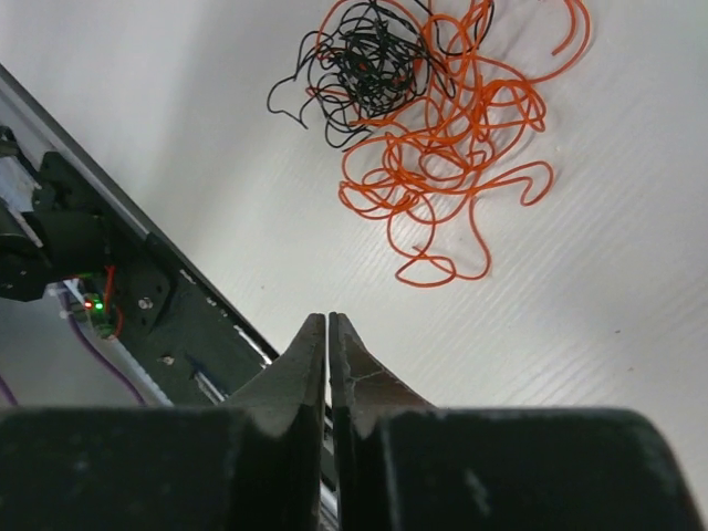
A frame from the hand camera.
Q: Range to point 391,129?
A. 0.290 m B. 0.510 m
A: A
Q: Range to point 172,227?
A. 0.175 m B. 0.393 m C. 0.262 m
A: B
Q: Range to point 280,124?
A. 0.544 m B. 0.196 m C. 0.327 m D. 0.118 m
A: C
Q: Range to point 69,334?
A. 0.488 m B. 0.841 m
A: A
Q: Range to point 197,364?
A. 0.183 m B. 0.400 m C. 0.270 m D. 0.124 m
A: B
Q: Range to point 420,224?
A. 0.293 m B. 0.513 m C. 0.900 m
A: A
